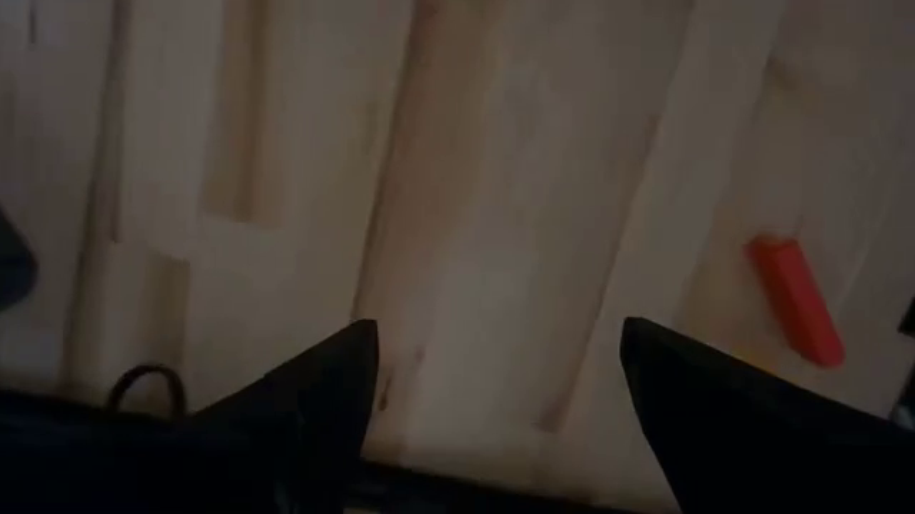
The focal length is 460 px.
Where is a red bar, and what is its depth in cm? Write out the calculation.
Pixel: (795, 299)
Edge pixels: (766, 234), (826, 367)
Size in the image = sqrt((826 - 766)^2 + (367 - 234)^2) = 146 px
Physical size: about 7.9 cm
Depth = focal length * physical size / size in the image = 460 * 7.9 / 146 = 24.9 cm
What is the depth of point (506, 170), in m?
0.248
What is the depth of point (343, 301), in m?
0.263
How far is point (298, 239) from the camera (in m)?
0.254
